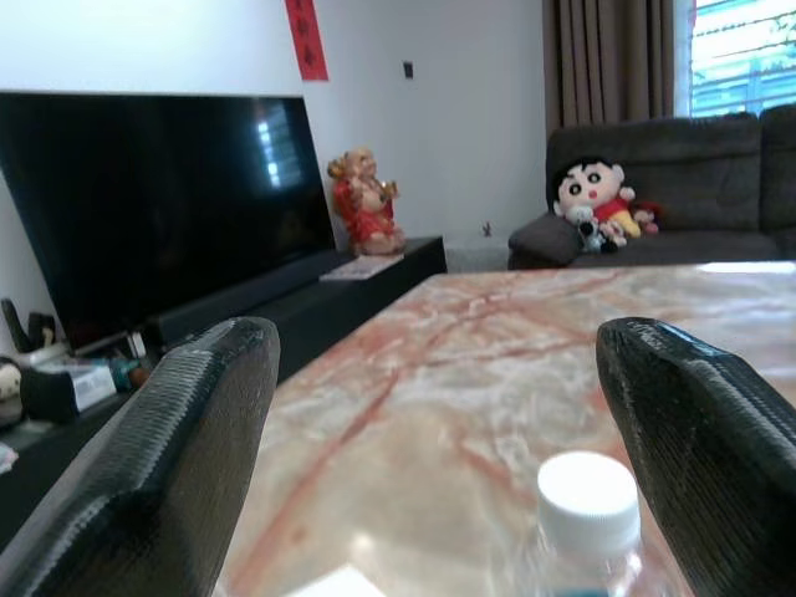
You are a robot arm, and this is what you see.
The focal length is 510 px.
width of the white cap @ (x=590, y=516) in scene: 2.8 cm
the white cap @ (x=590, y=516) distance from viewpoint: 14.3 cm
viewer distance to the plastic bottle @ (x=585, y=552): 14.7 cm
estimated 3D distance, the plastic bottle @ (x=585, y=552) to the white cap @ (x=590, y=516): 1.3 cm
